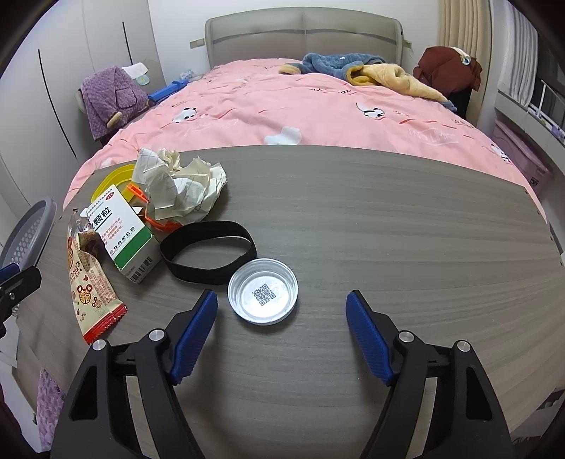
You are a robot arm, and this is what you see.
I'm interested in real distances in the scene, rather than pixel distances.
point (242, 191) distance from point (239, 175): 0.026 m.
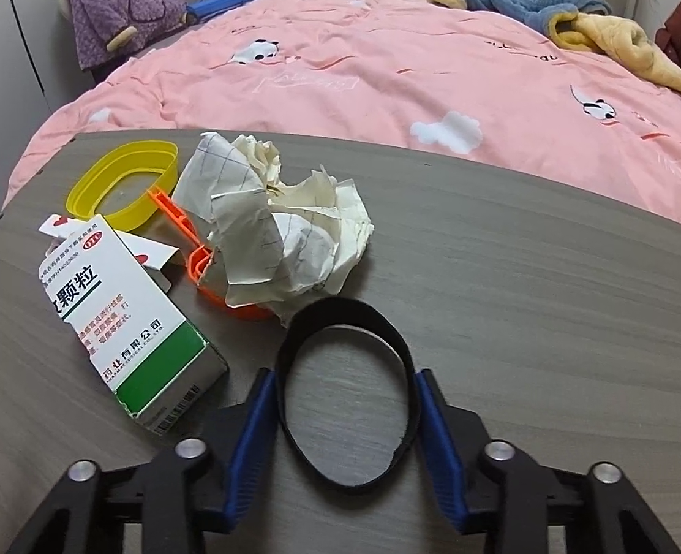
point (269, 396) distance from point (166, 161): 0.174 m.
